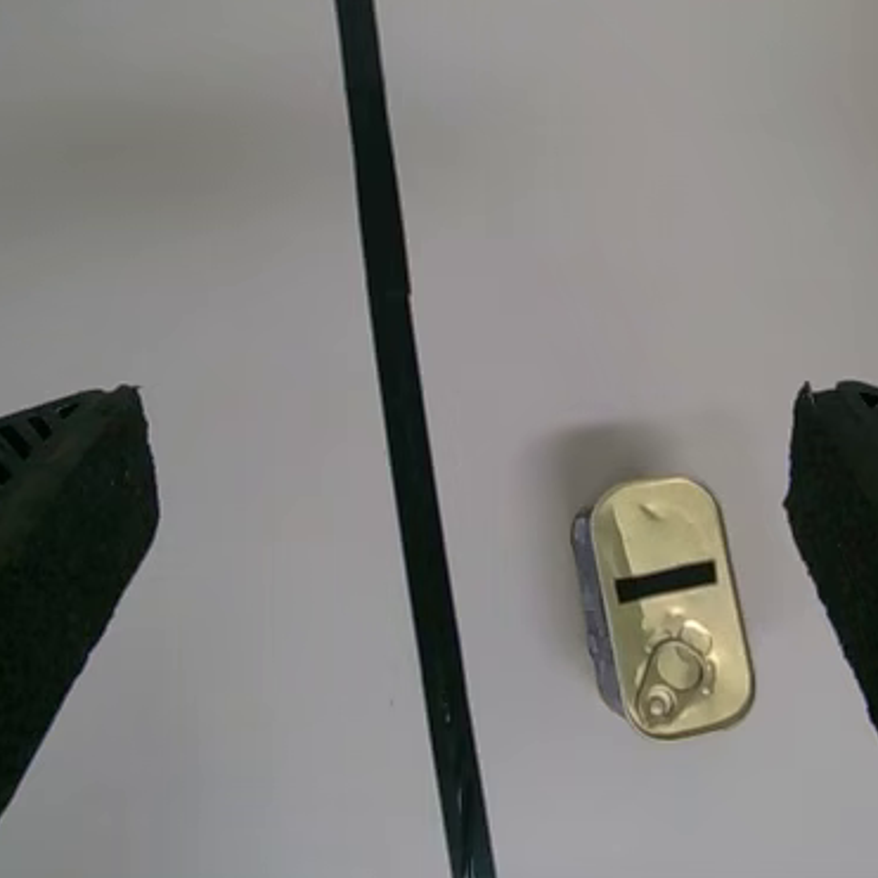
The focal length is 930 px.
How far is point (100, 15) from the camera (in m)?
0.430
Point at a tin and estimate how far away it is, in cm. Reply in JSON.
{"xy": [675, 614], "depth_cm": 37.1}
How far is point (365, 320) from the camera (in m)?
0.420
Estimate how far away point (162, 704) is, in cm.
36.6
